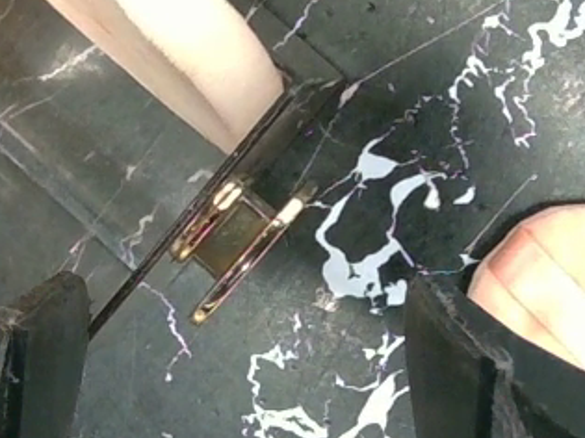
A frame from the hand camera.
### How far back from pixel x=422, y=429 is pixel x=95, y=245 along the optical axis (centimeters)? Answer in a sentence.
The depth of pixel x=95, y=245 exceeds that of pixel x=422, y=429 by 9.6 cm.

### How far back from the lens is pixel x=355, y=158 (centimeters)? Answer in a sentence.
The depth of pixel x=355, y=158 is 20.8 cm.

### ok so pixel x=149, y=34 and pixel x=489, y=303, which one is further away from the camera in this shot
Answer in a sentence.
Comparing pixel x=149, y=34 with pixel x=489, y=303, the object at greater depth is pixel x=489, y=303.

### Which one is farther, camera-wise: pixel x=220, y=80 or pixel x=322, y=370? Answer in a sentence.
Comparing pixel x=322, y=370 and pixel x=220, y=80, the more distant object is pixel x=322, y=370.

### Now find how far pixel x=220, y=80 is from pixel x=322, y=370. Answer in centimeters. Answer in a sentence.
The actual distance between pixel x=322, y=370 and pixel x=220, y=80 is close to 10.3 cm.

